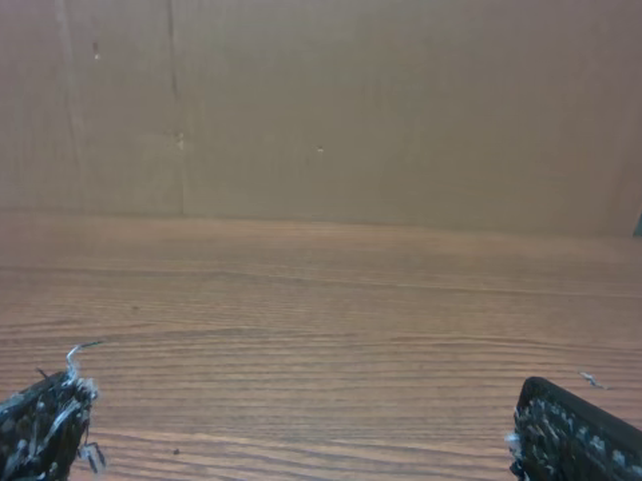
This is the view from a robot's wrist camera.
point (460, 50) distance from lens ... 53.1 centimeters
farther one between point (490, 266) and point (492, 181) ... point (492, 181)
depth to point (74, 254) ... 51.1 centimeters
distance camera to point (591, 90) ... 54.7 centimeters
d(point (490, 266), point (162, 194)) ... 44.8 centimeters
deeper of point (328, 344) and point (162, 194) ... point (162, 194)
